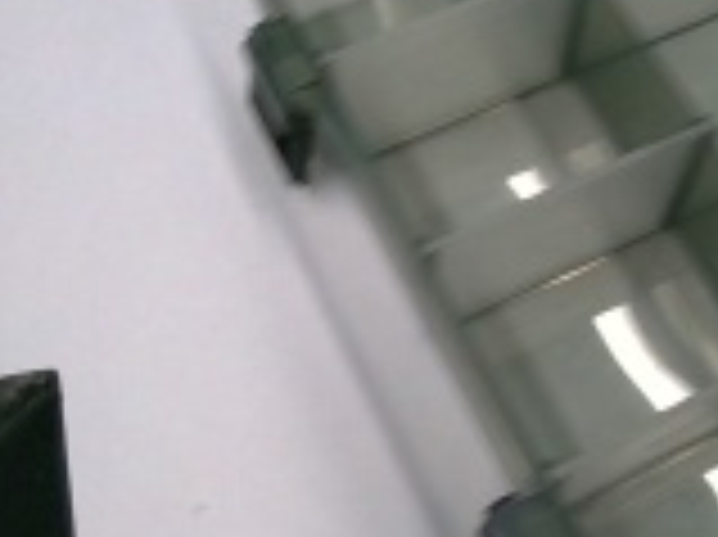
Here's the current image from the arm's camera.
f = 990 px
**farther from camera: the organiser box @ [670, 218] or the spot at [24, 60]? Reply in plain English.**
Of the organiser box @ [670, 218] and the spot at [24, 60], the one sitting further away is the spot at [24, 60].

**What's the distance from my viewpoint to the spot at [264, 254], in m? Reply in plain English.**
Along the camera's viewing axis, the spot at [264, 254] is 0.234 meters out.

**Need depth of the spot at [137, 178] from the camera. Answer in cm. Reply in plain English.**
The range from the camera to the spot at [137, 178] is 24.6 centimeters.

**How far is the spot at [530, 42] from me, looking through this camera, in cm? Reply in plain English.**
In this image, the depth of the spot at [530, 42] is roughly 22.8 centimeters.

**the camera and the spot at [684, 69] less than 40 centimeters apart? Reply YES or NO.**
YES

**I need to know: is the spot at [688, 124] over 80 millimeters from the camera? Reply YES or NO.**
YES

